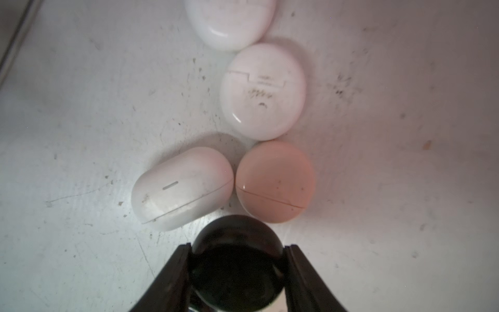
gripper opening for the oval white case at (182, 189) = 3.8 cm.
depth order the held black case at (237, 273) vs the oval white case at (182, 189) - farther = The oval white case.
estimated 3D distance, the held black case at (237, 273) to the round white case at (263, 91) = 8.2 cm.
